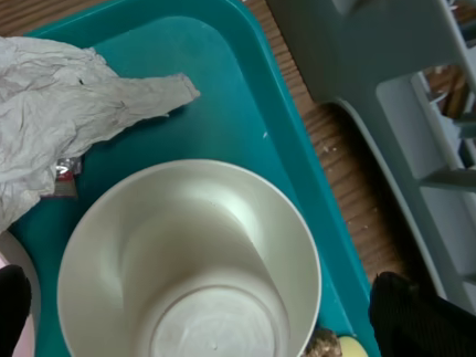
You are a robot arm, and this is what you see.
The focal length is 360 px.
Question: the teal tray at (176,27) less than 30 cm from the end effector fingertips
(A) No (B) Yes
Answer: B

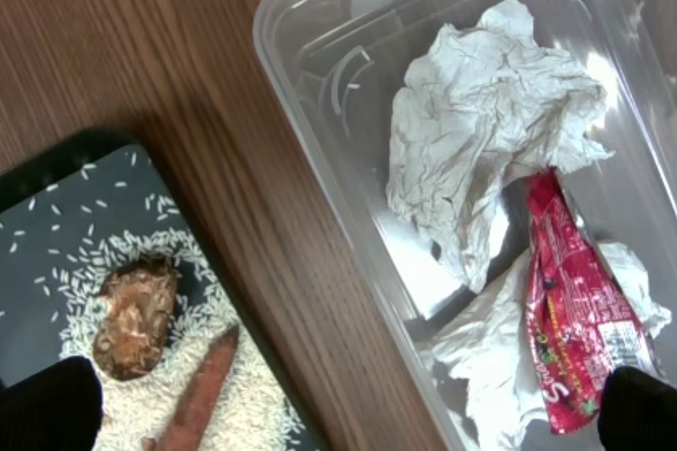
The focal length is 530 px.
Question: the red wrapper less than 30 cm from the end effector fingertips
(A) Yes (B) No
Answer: A

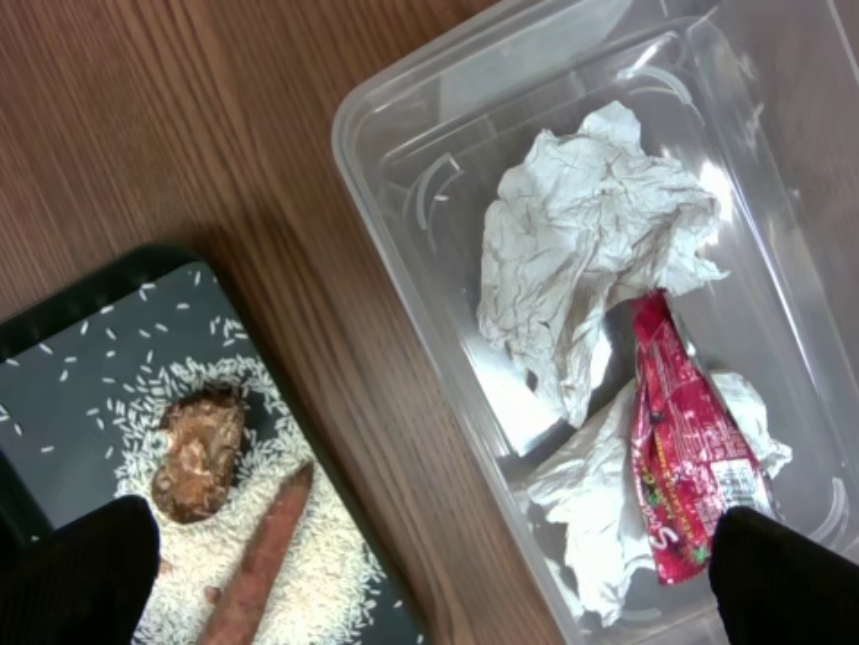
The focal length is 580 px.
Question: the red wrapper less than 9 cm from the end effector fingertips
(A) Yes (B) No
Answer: B

